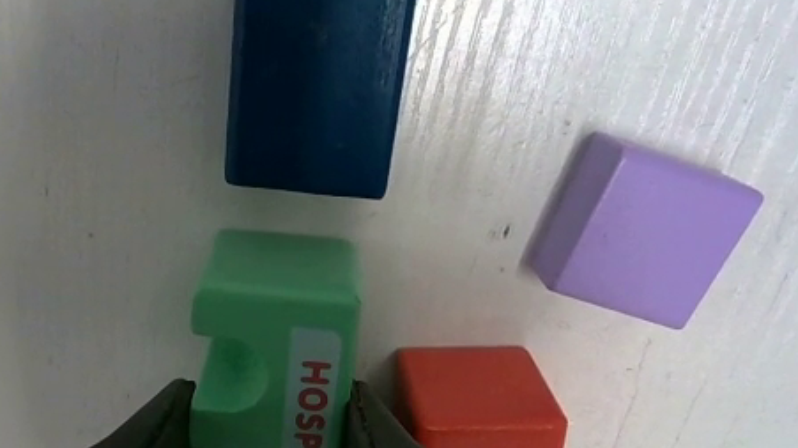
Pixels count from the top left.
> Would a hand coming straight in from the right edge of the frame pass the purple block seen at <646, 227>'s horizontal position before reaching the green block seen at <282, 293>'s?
yes
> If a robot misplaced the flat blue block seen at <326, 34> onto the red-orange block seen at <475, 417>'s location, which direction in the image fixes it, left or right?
left
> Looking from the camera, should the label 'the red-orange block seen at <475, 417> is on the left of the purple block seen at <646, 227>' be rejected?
no
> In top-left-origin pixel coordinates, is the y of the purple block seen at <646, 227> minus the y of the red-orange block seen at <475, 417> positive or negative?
negative
